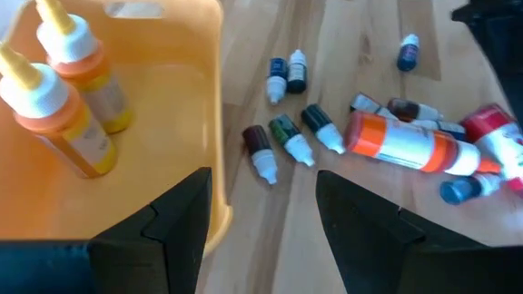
Prompt: How distant is the long orange bottle near 405,144 from the gripper fingertips (m)?
Response: 0.164 m

